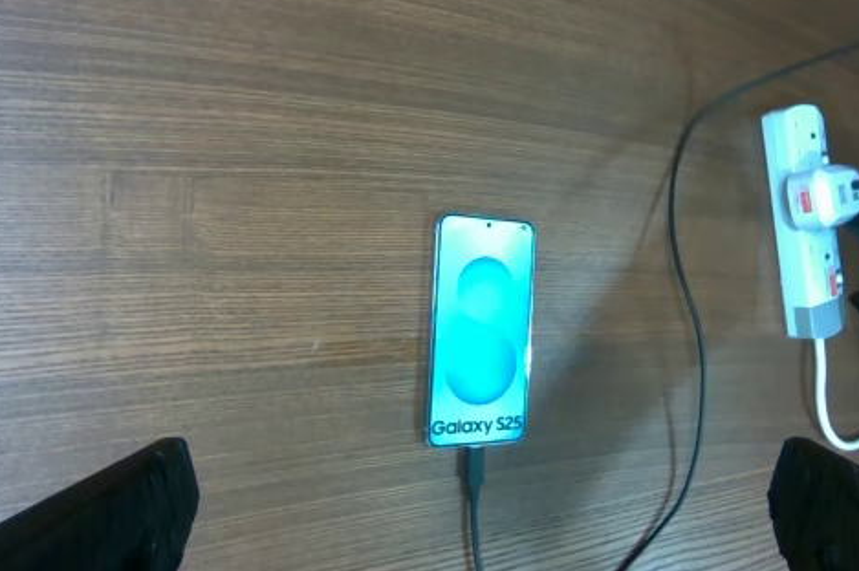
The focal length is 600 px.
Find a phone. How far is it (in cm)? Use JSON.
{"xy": [484, 247], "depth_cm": 38.3}
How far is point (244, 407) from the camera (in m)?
0.322
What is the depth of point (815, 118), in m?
0.516
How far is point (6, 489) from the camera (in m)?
0.273
